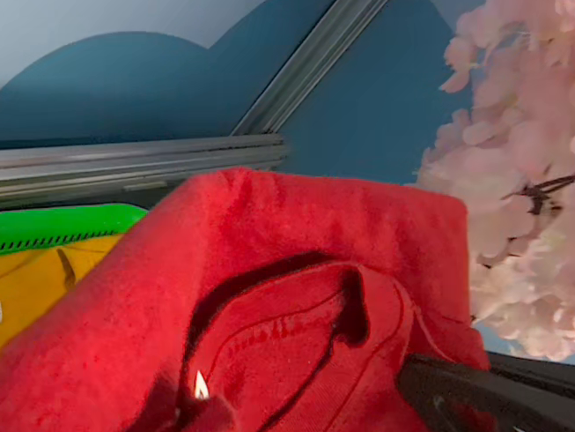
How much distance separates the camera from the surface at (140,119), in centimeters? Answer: 64.6 cm
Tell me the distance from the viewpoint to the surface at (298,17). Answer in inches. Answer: 26.8 in
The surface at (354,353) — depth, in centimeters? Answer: 22.8 cm
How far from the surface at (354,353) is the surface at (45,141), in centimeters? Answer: 44.4 cm
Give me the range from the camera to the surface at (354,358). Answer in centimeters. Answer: 22.9 cm
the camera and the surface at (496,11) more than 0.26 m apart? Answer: yes
